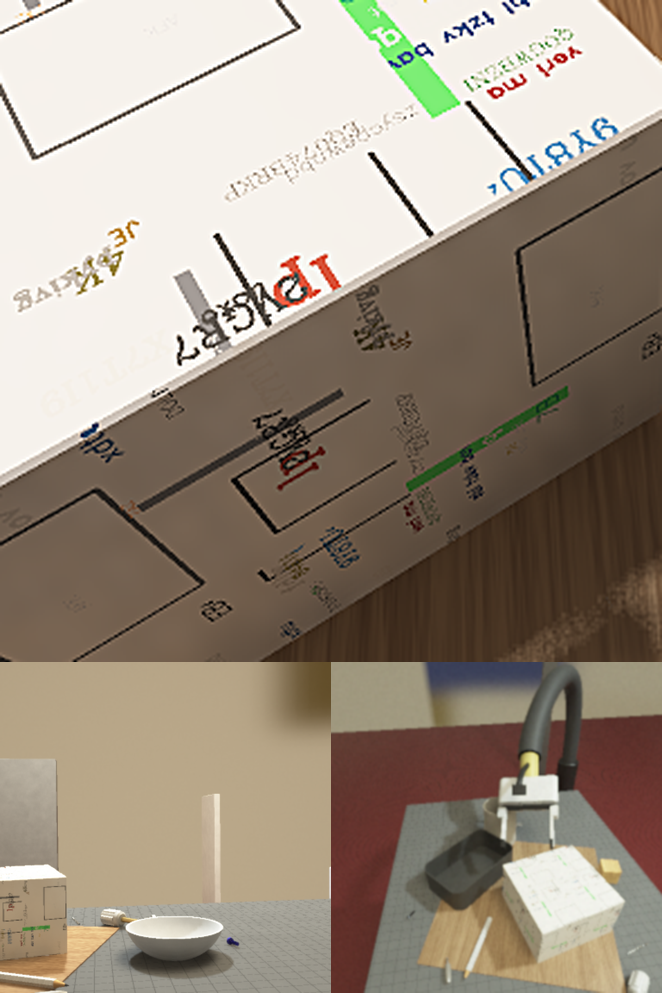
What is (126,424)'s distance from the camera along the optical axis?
0.420ft

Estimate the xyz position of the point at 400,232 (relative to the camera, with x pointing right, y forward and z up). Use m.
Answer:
(0.009, 0.130, 0.012)

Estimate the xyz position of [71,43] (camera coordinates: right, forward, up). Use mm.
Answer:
(-38, 160, 42)

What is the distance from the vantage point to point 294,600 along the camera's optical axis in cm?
19.3

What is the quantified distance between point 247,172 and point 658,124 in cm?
5.5

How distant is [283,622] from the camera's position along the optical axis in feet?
0.652

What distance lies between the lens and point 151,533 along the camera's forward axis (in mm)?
150

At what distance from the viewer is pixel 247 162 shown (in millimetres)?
142

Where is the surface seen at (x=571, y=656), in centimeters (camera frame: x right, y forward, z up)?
(4.5, 19.4, -6.2)

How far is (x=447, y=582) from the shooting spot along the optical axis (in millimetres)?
207

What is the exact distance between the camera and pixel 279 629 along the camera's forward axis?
0.657 feet

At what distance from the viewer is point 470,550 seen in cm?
20.9

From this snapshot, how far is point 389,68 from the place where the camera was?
145 millimetres
